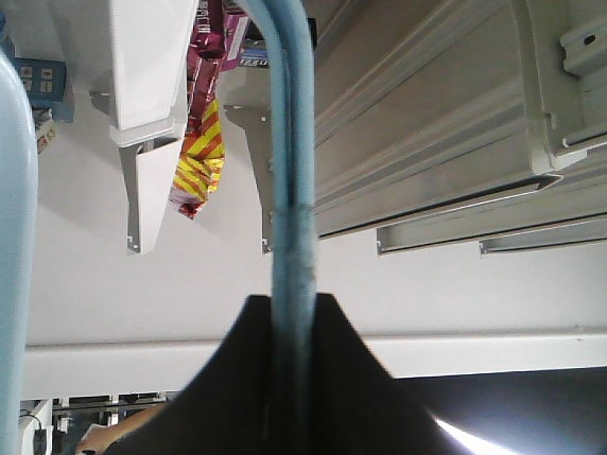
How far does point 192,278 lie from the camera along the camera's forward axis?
131.2cm

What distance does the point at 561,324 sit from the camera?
5.313ft

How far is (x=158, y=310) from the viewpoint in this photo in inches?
50.57

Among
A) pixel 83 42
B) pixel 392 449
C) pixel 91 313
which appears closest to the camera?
pixel 392 449

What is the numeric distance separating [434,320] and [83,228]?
96.2 cm

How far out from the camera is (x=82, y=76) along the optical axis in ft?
3.46

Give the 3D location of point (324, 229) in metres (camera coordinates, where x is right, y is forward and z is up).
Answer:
(0.035, 0.883, -0.003)

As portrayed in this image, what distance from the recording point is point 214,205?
4.434 feet

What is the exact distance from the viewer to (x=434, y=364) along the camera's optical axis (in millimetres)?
1476

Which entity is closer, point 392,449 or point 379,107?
point 392,449

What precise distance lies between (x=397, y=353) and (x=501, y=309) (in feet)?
1.17

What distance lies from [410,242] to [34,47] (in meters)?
0.86

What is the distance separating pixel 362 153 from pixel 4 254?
22.12 inches

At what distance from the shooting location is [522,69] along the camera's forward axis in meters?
0.39

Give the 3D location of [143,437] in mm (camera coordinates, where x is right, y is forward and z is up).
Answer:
(-20, 65, -26)

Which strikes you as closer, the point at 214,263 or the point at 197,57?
the point at 197,57

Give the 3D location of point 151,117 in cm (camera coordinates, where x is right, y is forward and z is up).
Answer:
(-8.7, 29.1, 6.3)

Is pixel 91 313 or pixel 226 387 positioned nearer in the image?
pixel 226 387

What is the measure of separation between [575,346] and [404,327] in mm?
592

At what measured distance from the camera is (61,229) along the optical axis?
1.23 metres

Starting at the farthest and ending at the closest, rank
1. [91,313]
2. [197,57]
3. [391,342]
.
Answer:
[391,342] → [91,313] → [197,57]

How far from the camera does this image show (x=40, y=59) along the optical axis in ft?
3.20

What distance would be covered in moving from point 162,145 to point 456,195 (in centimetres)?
30.1
